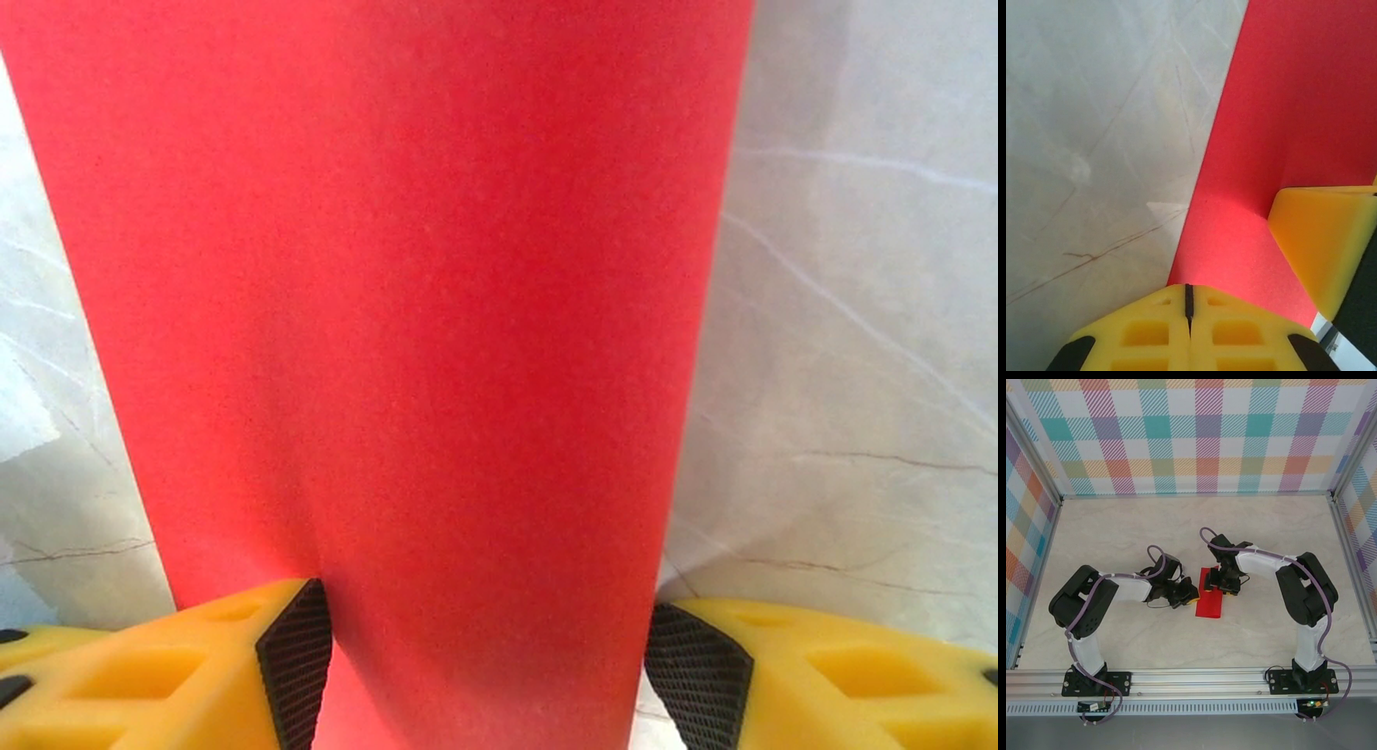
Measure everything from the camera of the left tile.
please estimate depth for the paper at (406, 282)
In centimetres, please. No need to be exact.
It's roughly 7 centimeters from the lens.
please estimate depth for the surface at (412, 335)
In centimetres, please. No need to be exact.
It's roughly 7 centimeters from the lens.
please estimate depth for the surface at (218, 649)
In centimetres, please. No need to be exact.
It's roughly 7 centimeters from the lens.
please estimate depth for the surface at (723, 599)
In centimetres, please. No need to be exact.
It's roughly 8 centimeters from the lens.
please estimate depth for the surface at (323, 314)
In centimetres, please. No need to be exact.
It's roughly 7 centimeters from the lens.
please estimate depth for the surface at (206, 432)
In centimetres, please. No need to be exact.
It's roughly 9 centimeters from the lens.
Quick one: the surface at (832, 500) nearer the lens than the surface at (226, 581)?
Yes.
